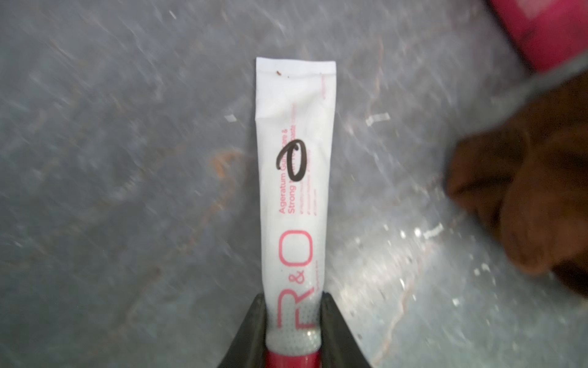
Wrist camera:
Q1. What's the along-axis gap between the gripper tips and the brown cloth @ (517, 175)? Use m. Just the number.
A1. 0.04

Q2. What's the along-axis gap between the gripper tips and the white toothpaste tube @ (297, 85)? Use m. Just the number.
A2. 0.07

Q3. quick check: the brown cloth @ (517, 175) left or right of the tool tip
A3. right

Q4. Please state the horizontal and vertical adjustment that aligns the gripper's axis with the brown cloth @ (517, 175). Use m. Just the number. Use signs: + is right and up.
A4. 0.12, 0.04

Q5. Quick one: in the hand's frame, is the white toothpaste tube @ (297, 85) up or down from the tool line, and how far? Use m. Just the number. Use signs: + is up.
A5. 0.08

